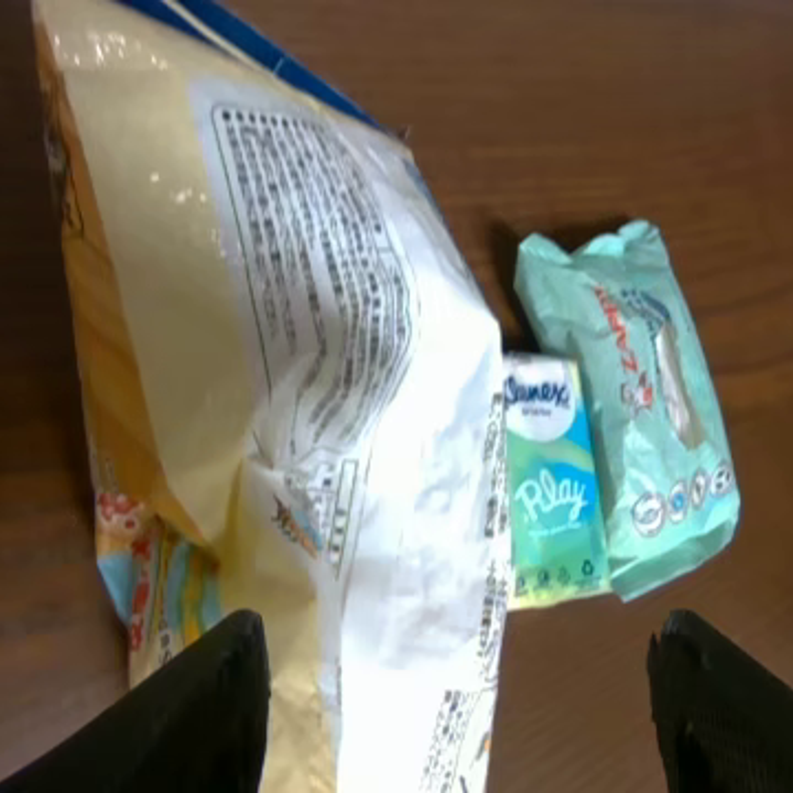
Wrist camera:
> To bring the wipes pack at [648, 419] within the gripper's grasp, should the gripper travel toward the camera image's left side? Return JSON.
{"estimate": "no"}
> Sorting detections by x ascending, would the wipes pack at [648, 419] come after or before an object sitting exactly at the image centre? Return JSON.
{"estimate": "after"}
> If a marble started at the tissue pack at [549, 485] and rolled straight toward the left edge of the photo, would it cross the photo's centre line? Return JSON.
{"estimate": "yes"}
